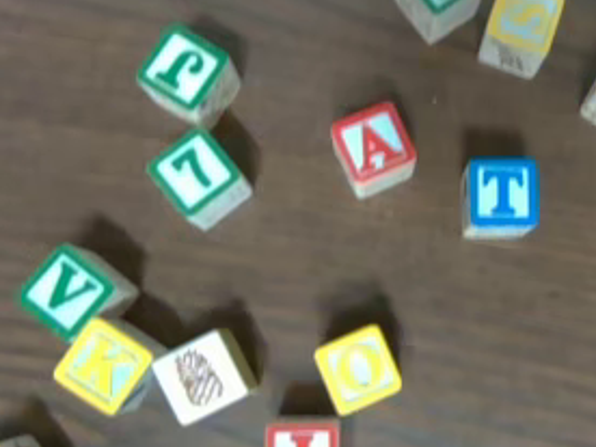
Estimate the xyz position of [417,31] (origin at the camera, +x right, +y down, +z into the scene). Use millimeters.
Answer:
(59, -94, 347)

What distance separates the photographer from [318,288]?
33.1cm

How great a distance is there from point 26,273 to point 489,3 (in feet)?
0.828

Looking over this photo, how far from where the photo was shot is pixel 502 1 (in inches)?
12.35

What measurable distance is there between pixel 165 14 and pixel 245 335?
0.158 m

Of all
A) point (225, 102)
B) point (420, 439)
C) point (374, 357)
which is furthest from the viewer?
point (225, 102)

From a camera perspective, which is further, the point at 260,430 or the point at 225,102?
the point at 225,102

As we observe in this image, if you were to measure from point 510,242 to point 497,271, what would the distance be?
0.015 metres

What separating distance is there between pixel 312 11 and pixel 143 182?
0.114m

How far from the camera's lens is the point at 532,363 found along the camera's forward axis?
0.314 m

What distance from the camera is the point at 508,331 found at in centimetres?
31.8

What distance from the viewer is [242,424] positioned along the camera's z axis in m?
0.324

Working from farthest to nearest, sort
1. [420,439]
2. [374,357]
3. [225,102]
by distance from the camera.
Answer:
1. [225,102]
2. [420,439]
3. [374,357]

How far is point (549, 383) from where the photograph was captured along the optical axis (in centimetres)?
31.1

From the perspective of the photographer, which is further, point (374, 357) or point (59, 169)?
point (59, 169)

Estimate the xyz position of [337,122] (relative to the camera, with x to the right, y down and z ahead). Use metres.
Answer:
(0.020, -0.048, 0.343)

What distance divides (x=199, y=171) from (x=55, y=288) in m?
0.076

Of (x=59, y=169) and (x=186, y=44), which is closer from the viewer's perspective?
(x=186, y=44)

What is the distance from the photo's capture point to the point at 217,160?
31.5cm

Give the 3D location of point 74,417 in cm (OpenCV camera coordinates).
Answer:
(-9.8, 8.8, 33.3)

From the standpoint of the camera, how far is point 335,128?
0.312m

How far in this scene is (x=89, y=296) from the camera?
1.018 feet

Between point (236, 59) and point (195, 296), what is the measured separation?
0.376 feet
